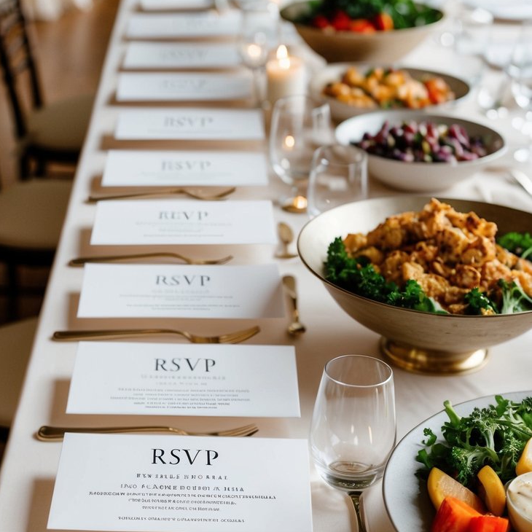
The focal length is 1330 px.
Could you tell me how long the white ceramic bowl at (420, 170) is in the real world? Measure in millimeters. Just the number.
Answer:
189
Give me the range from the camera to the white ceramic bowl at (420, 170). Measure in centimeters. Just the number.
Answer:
148.8
